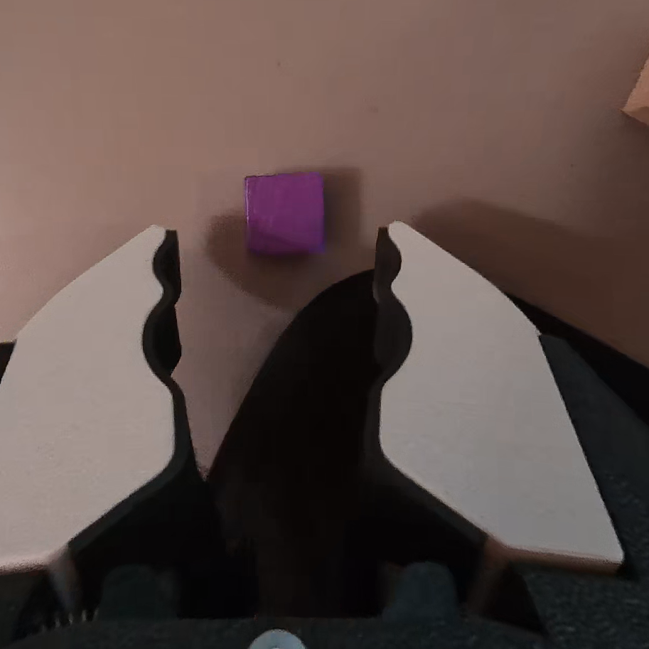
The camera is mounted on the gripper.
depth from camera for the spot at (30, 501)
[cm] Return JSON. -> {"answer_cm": 7}
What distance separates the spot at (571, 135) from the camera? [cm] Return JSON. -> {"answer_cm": 17}
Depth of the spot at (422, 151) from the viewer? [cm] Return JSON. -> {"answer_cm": 16}
